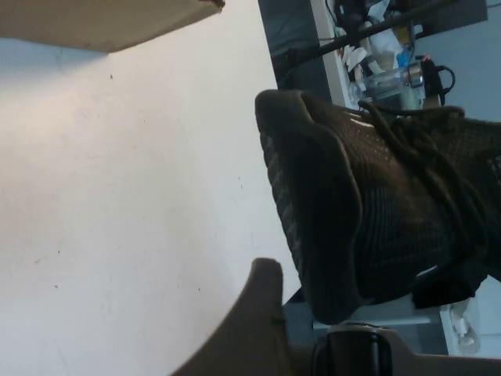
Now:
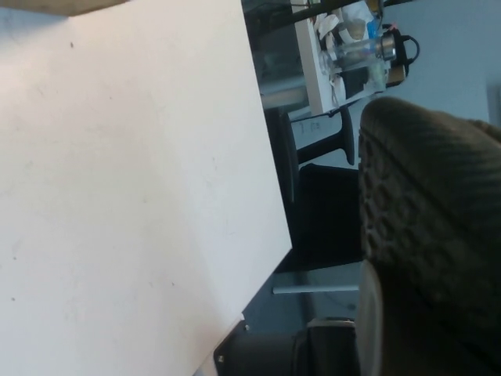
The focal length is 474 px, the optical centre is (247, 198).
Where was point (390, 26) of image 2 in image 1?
[423, 57]
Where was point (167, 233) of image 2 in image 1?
[195, 242]
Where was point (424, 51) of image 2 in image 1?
[460, 80]
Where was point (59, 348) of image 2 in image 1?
[97, 333]
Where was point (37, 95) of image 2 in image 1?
[81, 117]
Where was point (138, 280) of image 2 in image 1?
[168, 281]
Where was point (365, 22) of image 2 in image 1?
[395, 53]
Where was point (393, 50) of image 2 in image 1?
[420, 78]
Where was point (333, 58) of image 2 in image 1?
[363, 88]
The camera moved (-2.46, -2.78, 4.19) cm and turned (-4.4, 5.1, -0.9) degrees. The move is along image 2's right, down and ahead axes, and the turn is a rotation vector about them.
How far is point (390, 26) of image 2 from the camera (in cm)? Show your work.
In image 1: (423, 57)
Lens distortion: small
With the camera's turn undone = (423, 57) rotated by (4.4, -5.1, 0.9) degrees = (383, 24)
Shift in x = 383 − 390 = -7 px, too small to triangulate
Depth by eye ≈ 226.7 cm
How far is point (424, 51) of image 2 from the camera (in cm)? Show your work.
In image 1: (460, 80)
Lens distortion: small
With the camera's turn undone = (460, 80) rotated by (4.4, -5.1, 0.9) degrees = (417, 48)
Shift in x = 417 − 424 = -7 px, too small to triangulate
Depth by eye ≈ 241.6 cm
